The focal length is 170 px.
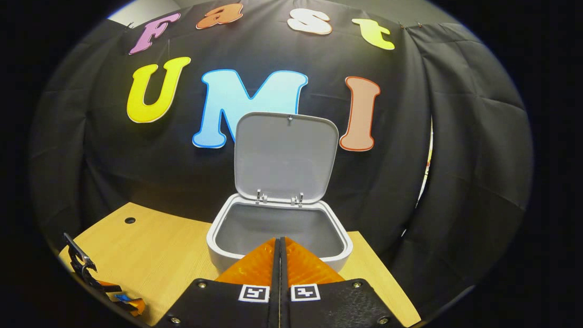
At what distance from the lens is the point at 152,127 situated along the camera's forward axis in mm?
452

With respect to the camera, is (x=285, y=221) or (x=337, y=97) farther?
(x=337, y=97)

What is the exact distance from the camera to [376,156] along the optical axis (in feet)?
1.89

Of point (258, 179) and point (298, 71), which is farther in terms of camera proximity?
point (298, 71)

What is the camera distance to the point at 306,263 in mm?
96

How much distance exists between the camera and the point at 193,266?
354 mm

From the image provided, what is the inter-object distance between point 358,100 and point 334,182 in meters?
0.33

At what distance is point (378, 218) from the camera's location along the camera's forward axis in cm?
61.0

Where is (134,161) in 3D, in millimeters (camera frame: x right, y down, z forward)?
(-639, -15, 466)

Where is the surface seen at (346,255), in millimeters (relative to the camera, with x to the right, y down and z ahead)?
(74, 133, 180)

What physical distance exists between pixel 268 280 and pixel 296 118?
270 mm

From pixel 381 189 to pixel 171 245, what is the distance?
816 mm

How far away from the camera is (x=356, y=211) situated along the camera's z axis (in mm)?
625

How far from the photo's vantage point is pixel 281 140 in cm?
30.1

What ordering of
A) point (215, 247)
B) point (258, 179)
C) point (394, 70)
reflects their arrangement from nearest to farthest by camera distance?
point (215, 247) → point (258, 179) → point (394, 70)

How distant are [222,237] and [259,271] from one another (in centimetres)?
18.9

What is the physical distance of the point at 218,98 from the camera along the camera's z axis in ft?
1.49

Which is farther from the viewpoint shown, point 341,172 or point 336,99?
point 341,172

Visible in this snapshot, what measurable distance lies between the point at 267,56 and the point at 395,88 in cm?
49.7

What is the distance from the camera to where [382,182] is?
59.7 cm

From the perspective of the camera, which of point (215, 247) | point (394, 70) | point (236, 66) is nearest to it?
point (215, 247)

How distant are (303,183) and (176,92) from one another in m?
0.54

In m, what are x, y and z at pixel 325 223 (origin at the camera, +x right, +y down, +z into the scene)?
(0.067, 0.131, 0.306)
